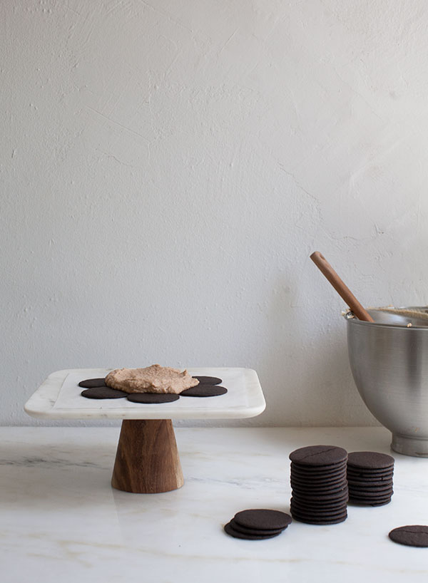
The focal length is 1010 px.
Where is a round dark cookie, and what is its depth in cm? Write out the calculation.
Location: (262, 519)
Edge pixels: (233, 517), (291, 521)
Size in the image = √((291 − 233)² + (521 − 517)²) = 58 px
Real size ≈ 6.1 cm
Distance = focal length × real size ÷ size in the image = 1010 × 6.1 ÷ 58 = 106.2 cm
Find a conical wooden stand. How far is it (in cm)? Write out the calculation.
Location: (147, 457)
Edge pixels: (146, 493), (148, 420)
Size in the image = √((148 − 146)² + (493 − 420)²) = 73 px
Real size ≈ 8.5 cm
Distance = focal length × real size ÷ size in the image = 1010 × 8.5 ÷ 73 = 117.6 cm
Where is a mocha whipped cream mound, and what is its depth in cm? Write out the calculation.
Location: (150, 380)
Edge pixels: (105, 379), (198, 380)
Size in the image = √((198 − 105)² + (380 − 379)²) = 93 px
Real size ≈ 10.8 cm
Distance = focal length × real size ÷ size in the image = 1010 × 10.8 ÷ 93 = 117.3 cm
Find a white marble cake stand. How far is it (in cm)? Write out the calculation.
Location: (146, 421)
Edge pixels: (31, 415), (264, 408)
Size in the image = √((264 − 31)² + (415 − 408)²) = 233 px
Real size ≈ 26.8 cm
Distance = focal length × real size ÷ size in the image = 1010 × 26.8 ÷ 233 = 116.2 cm
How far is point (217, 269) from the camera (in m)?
1.429
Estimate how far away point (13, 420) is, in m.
1.437
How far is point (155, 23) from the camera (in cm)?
139.5
